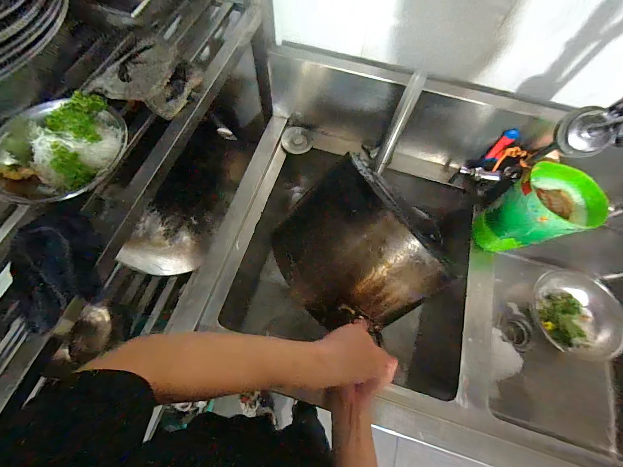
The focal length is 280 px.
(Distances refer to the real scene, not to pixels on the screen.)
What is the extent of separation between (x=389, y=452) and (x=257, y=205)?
3.746 ft

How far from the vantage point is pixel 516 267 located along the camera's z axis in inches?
36.01

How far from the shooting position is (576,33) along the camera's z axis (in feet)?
1.666

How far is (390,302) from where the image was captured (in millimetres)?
456

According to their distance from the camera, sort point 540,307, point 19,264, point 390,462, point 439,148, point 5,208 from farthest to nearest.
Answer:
point 390,462 → point 540,307 → point 439,148 → point 5,208 → point 19,264

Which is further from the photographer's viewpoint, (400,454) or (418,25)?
(400,454)

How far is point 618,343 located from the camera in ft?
2.458

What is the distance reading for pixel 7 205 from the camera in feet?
1.243

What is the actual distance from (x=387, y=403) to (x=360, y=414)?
13.7 cm

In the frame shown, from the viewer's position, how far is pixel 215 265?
0.598 m

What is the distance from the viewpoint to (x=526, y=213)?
530mm

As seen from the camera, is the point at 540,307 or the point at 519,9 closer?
the point at 519,9

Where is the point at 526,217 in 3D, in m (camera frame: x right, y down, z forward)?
(0.414, -0.031, 0.533)

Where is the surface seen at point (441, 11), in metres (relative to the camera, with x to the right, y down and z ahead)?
(0.267, -0.458, 0.571)

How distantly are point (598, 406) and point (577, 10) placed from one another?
3.037 feet

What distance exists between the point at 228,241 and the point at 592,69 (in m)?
0.852

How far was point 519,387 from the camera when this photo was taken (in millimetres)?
843

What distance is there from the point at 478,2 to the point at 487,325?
63.8 centimetres

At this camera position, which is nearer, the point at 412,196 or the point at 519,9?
the point at 519,9

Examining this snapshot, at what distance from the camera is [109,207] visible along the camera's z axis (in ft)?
1.342

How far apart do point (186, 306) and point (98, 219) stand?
0.247m

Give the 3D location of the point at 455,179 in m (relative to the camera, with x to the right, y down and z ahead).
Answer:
(0.370, -0.139, 0.715)

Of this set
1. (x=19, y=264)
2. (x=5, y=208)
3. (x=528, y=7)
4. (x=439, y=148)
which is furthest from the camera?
(x=439, y=148)
